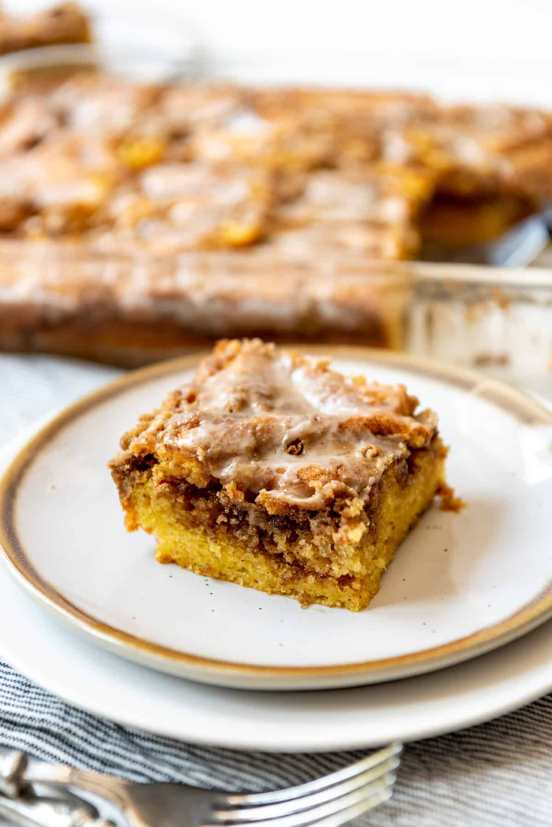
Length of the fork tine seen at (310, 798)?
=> about 0.047 metres
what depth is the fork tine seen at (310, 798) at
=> about 0.359 metres
